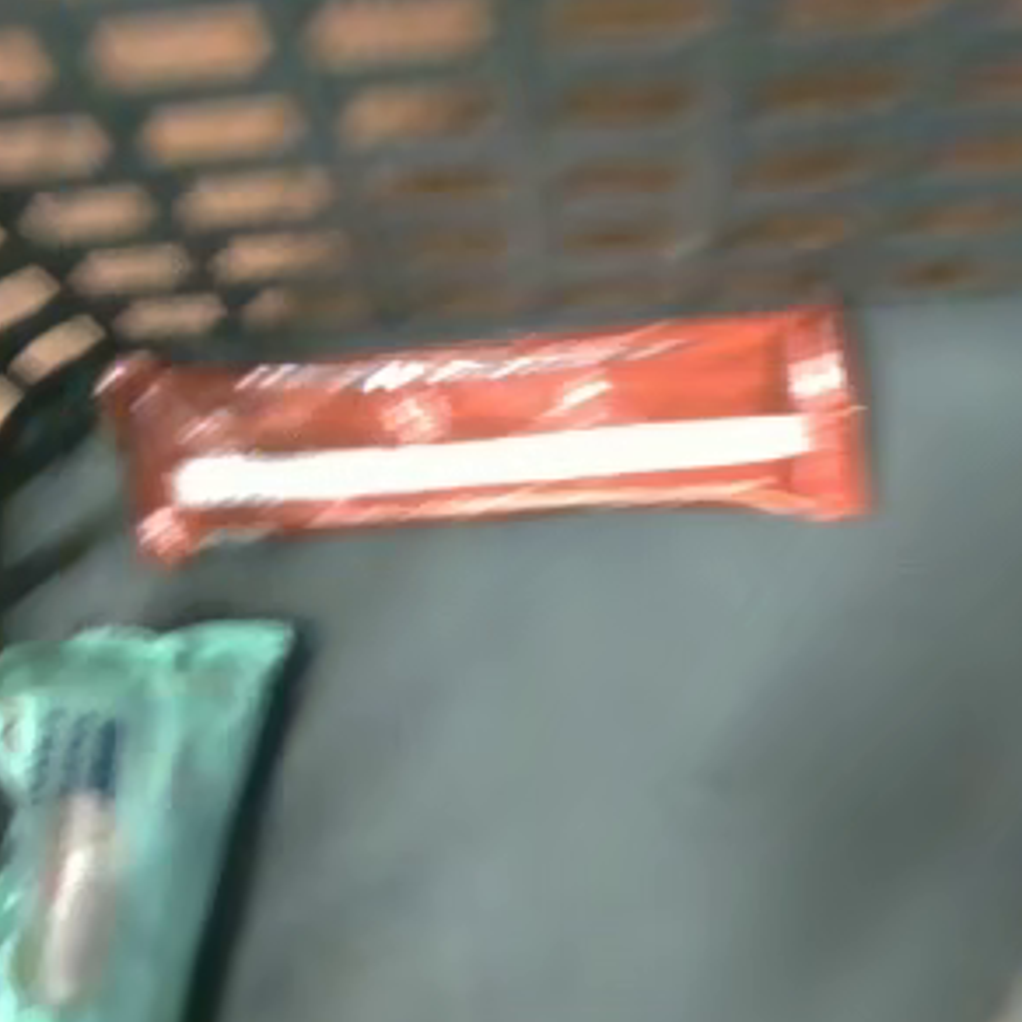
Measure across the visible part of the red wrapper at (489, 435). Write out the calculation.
Real size: about 17.7 cm
Endpoints: (125, 460), (858, 410)
Size in the image = sqrt((858 - 125)^2 + (460 - 410)^2) = 735 px
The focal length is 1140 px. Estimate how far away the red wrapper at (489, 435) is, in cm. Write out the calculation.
Distance from the camera = focal length * real size / size in the image = 1140 * 17.7 / 735 = 27.5 cm
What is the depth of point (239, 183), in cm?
21.5
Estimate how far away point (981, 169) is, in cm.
21.9
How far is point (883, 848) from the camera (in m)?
0.268
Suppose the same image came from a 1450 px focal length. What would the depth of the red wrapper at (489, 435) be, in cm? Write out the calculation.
Distance from the camera = focal length * real size / size in the image = 1450 * 17.7 / 735 = 34.9 cm
